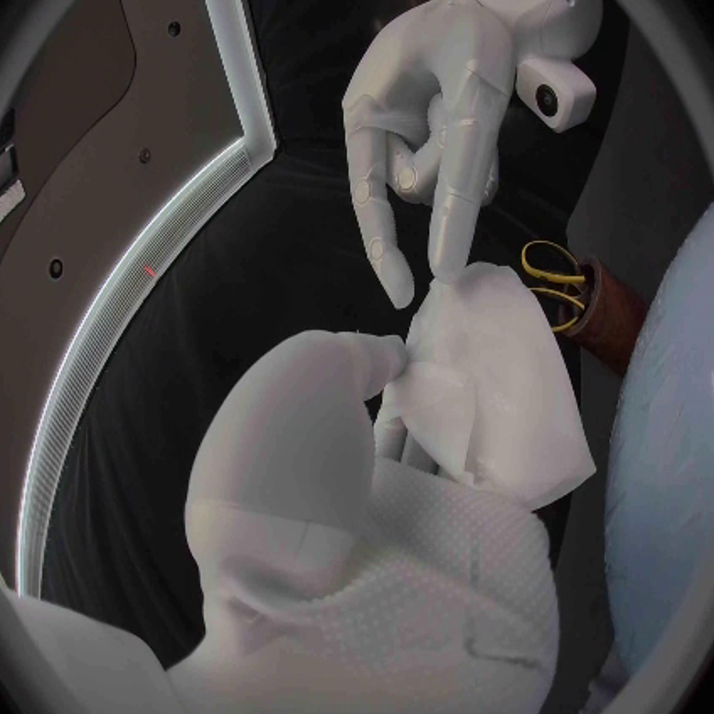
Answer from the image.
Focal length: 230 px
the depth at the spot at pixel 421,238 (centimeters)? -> 81.2 cm
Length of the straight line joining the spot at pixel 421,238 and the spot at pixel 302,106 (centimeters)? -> 100.8 cm
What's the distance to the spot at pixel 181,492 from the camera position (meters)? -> 0.563 m
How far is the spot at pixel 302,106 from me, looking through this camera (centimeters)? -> 100.5 cm
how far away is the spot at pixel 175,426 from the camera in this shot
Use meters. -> 0.647 m
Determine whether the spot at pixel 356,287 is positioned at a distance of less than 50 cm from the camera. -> No
